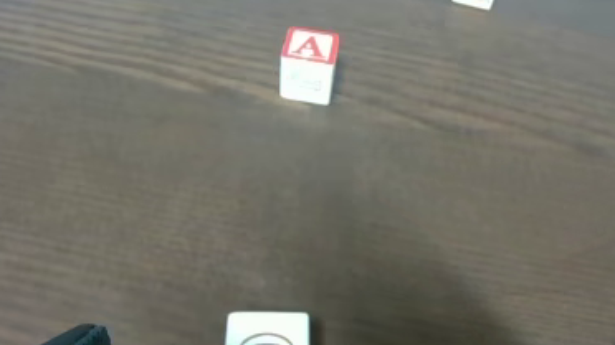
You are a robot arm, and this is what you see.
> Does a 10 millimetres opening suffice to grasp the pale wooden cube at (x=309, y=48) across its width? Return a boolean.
false
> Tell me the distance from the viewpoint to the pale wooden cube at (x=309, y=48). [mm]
299
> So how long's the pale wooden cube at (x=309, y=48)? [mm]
41
